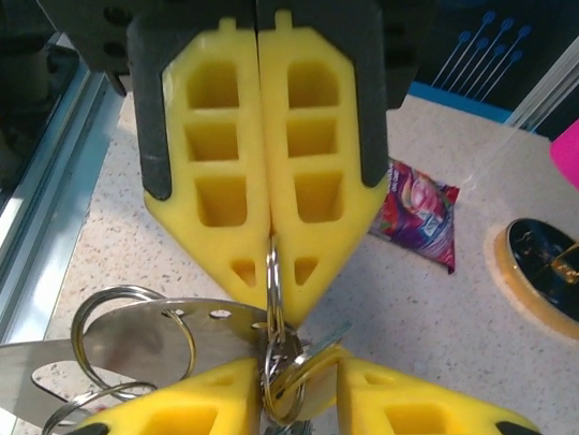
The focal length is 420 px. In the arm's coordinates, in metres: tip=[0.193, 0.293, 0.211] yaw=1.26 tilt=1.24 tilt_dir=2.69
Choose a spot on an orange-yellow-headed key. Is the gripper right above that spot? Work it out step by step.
Orange-yellow-headed key: pixel (317, 372)
Where the gripper would land: (299, 379)
Gap right in the image ≈ 0.003 m
Gap up in the image ≈ 0.001 m
Image right, in the arm's axes = (cos(yaw), sin(yaw)) = (cos(1.26), sin(1.26)) = (0.306, 0.952)
Image up, in the arm's axes = (-sin(yaw), cos(yaw)) = (-0.952, 0.306)
Move = gap right · image right + gap up · image up = 0.003 · (0.306, 0.952) + 0.001 · (-0.952, 0.306) = (0.000, 0.003) m
New position = tip + move = (0.193, 0.293) + (0.000, 0.003) = (0.193, 0.296) m
Distance to move = √(0.000² + 0.003²) = 0.003 m
Lined up (within 0.02 m)? 0.003 < 0.02, so yes
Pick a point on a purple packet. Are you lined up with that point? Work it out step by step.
Purple packet: pixel (421, 213)
Where the gripper would land: (299, 379)
Gap right in the image ≈ 0.203 m
Gap up in the image ≈ 0.267 m
Image right, in the arm's axes = (cos(yaw), sin(yaw)) = (cos(1.26), sin(1.26)) = (0.306, 0.952)
Image up, in the arm's axes = (-sin(yaw), cos(yaw)) = (-0.952, 0.306)
Move = gap right · image right + gap up · image up = 0.203 · (0.306, 0.952) + 0.267 · (-0.952, 0.306) = (-0.192, 0.275) m
New position = tip + move = (0.193, 0.293) + (-0.192, 0.275) = (0.001, 0.568) m
Distance to move = √((-0.192)² + 0.275²) = 0.335 m
Lined up (within 0.02 m)? 0.335 ≥ 0.02, so no
